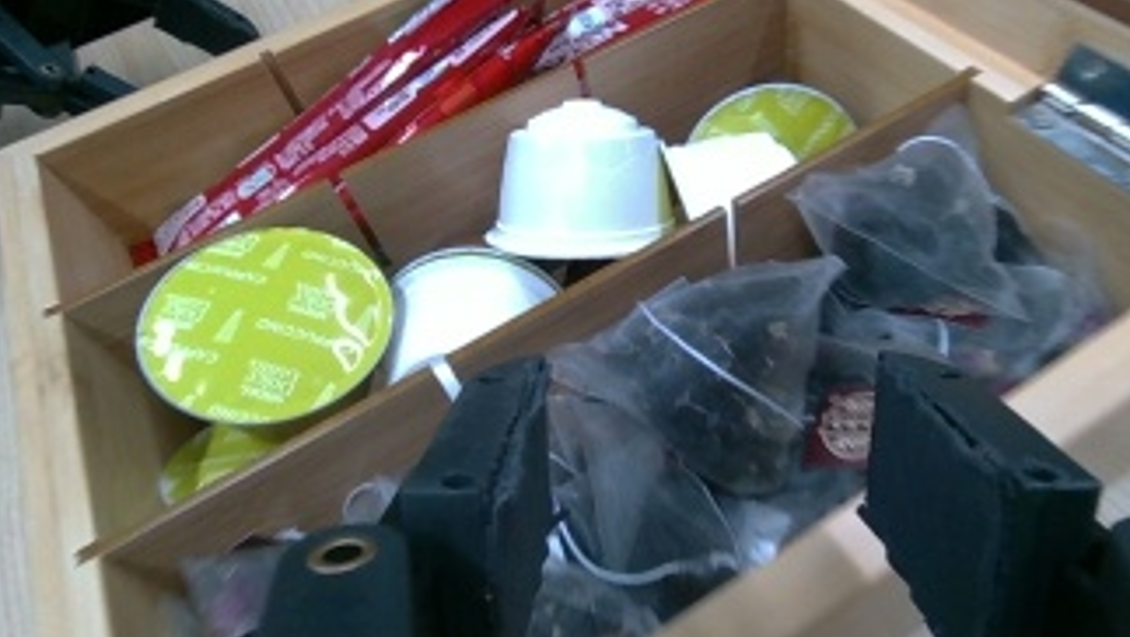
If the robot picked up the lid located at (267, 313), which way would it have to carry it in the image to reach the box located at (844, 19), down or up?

Up

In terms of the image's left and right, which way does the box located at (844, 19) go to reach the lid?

Left

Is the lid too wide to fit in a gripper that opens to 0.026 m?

Yes

